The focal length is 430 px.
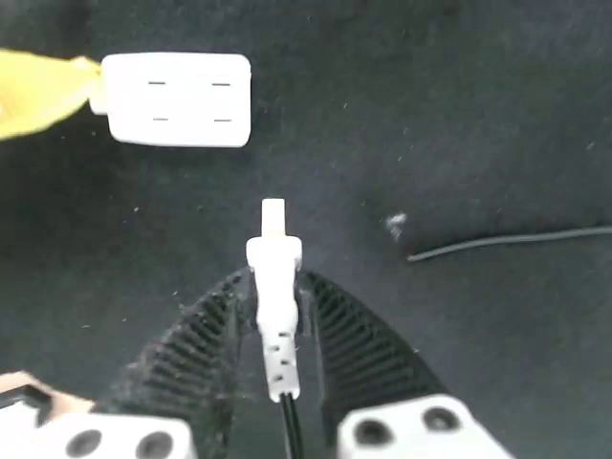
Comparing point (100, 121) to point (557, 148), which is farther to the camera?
point (557, 148)

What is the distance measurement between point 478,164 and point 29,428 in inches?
9.37

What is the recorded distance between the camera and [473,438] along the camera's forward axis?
0.242 feet

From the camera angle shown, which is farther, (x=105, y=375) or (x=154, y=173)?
(x=105, y=375)

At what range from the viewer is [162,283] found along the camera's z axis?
0.625 ft

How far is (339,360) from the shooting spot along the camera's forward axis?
0.309 feet

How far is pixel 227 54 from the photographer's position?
0.162 m

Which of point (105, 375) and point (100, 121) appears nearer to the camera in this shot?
point (100, 121)

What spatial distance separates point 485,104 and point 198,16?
11.7 cm

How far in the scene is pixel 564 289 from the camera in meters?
0.213

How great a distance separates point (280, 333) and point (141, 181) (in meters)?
0.091

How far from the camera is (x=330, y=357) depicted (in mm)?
95

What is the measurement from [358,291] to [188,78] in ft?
0.383

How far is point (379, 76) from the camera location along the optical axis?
17.0 centimetres

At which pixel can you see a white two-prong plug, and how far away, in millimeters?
(274, 251), 127 millimeters

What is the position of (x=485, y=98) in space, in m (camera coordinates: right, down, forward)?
(0.075, -0.051, 0.177)

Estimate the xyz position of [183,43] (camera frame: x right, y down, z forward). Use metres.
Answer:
(-0.043, -0.066, 0.160)

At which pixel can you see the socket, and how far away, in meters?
[177,98], 0.150 meters

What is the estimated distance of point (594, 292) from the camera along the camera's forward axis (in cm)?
21.5
